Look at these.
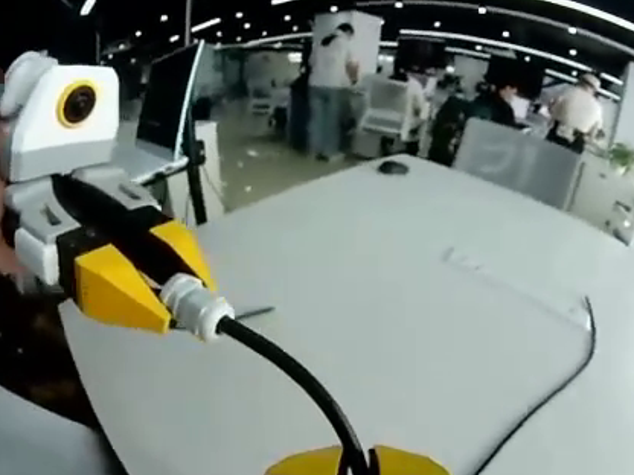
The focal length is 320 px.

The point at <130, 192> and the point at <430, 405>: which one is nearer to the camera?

The point at <130, 192>

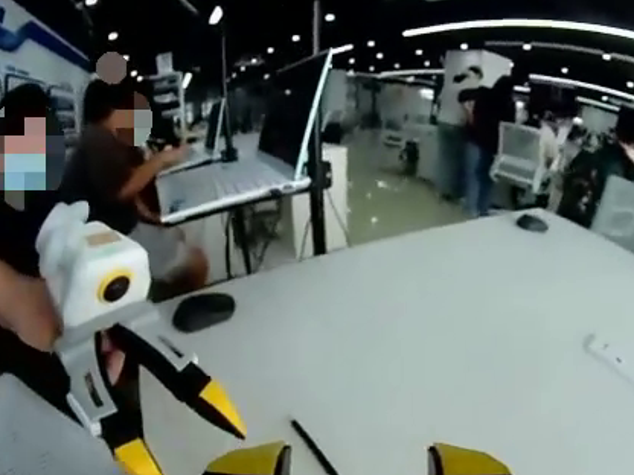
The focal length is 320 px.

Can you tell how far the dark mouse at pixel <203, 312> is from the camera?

441 millimeters

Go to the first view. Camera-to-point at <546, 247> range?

620 millimeters

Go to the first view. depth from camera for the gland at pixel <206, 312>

113 millimeters

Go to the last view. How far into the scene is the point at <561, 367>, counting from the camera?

309 millimeters

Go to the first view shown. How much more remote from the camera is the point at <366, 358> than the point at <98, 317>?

250 millimeters

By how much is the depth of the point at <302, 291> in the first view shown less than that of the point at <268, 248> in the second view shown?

1794 millimeters

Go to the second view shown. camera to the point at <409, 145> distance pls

4238 millimeters

